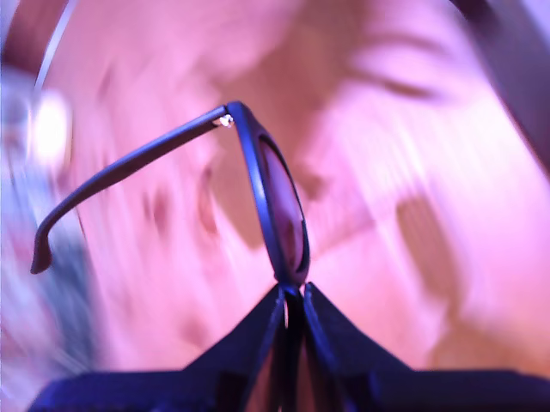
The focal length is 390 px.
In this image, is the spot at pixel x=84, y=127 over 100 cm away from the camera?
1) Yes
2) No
2)
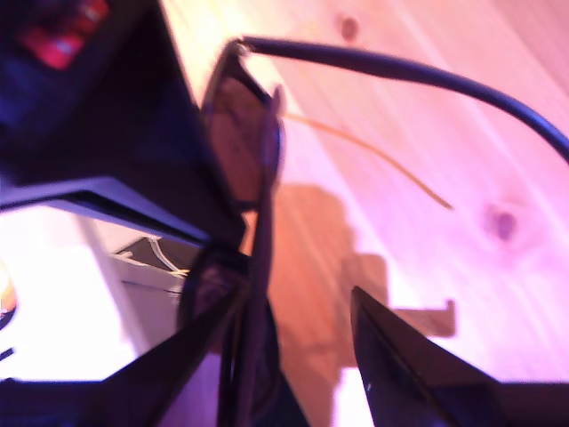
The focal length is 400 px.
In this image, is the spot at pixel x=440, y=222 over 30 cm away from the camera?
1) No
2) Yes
1)
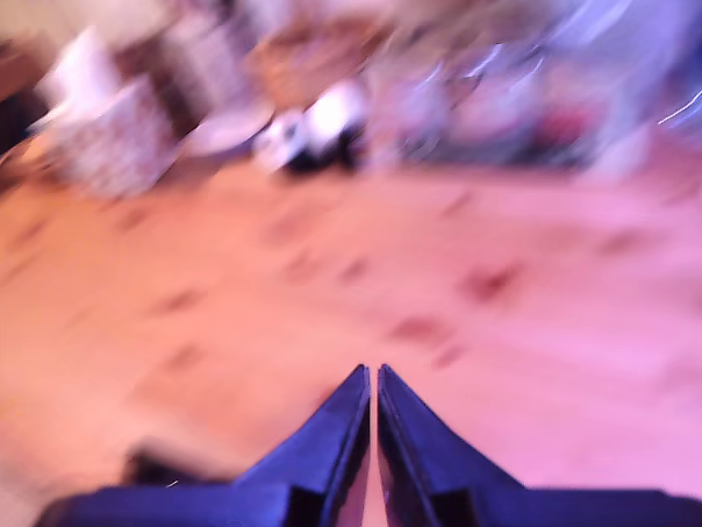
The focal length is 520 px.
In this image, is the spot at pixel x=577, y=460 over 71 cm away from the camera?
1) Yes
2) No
2)
